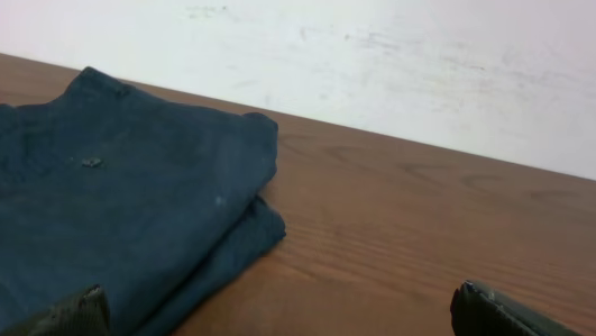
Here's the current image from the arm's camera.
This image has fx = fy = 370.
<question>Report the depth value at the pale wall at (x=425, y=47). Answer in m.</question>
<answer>0.542</answer>
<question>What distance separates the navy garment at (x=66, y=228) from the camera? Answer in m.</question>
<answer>0.212</answer>
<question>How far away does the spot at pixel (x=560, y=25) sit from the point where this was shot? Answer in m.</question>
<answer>0.520</answer>
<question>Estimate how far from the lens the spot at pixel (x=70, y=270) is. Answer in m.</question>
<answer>0.183</answer>
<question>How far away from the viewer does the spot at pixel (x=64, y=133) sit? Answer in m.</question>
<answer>0.320</answer>
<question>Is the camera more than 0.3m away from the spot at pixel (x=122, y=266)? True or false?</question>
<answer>false</answer>
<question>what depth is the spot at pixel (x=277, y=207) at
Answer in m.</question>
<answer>0.396</answer>
